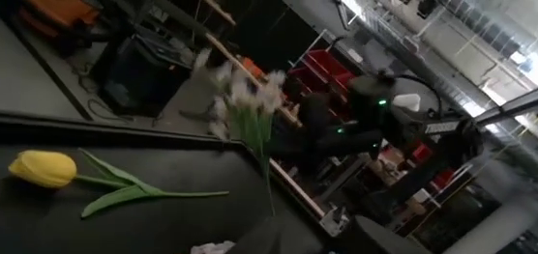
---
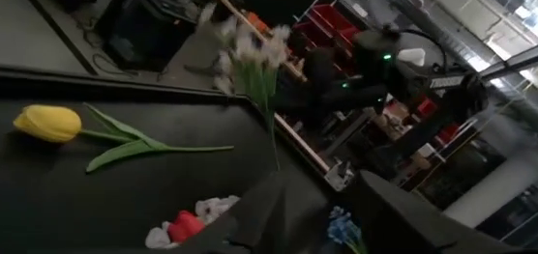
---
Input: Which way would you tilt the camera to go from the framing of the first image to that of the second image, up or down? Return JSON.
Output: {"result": "down"}
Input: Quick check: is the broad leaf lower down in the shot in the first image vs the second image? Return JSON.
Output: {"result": "yes"}
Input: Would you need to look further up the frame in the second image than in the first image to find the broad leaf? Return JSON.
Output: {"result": "yes"}
